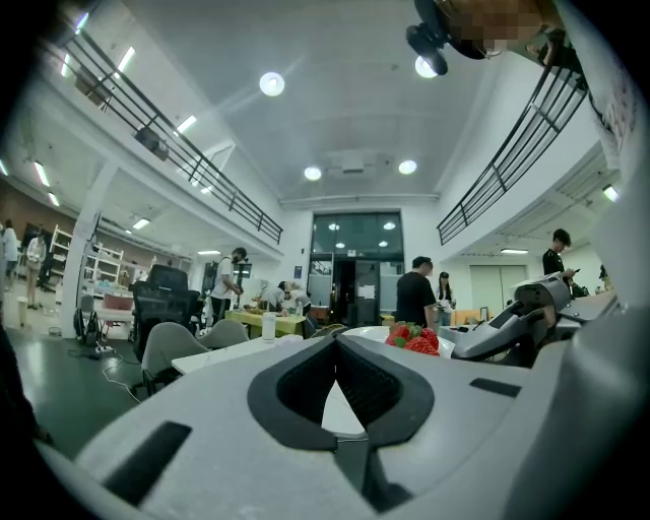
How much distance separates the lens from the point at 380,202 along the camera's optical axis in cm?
572.3

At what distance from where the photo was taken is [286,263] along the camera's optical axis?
5877 mm

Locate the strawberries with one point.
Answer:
(411, 337)

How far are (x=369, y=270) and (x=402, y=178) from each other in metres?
3.520

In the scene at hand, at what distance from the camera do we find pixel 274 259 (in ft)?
18.915

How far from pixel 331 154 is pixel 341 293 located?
4640 millimetres

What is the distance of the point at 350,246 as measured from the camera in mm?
5846

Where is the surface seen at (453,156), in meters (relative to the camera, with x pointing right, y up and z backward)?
(3.739, 3.160, -3.405)

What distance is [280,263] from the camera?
19.412 feet

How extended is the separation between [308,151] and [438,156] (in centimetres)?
401.9

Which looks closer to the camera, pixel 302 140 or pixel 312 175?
pixel 302 140

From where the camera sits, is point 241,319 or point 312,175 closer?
point 241,319

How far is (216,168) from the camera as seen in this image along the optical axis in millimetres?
2946

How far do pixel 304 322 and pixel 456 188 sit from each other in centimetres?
564.6

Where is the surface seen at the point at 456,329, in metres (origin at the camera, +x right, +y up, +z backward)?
(1.722, -0.948, -1.654)

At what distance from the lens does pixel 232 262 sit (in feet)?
7.481

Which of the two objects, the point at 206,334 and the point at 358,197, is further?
the point at 358,197

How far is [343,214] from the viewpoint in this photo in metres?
6.236
